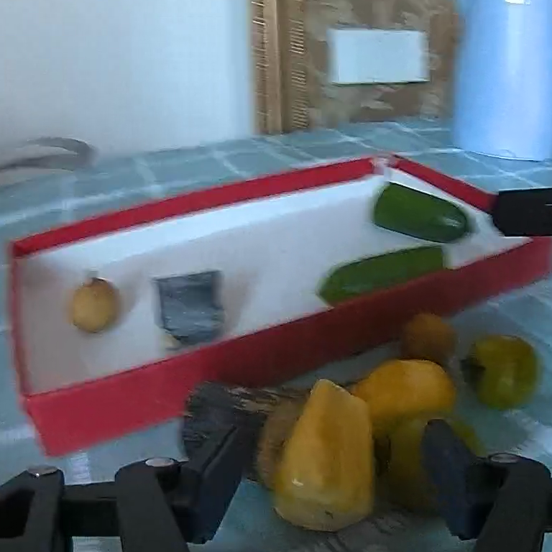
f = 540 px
In a depth map coloured red for near and blue for far, would the yellow wax-apple-shaped fruit at (323,479) be bluer than the small tan fruit at (95,304)?
a) no b) yes
Answer:
a
If I push the small tan fruit at (95,304) from its right side, will it move away from the centre or toward the centre of the photo?
a) away from the centre b) toward the centre
Answer:
a
If a detector's box slid from the yellow wax-apple-shaped fruit at (323,479) onto the small tan fruit at (95,304) by mistake, did it slide left or right?
a) right b) left
Answer:
b
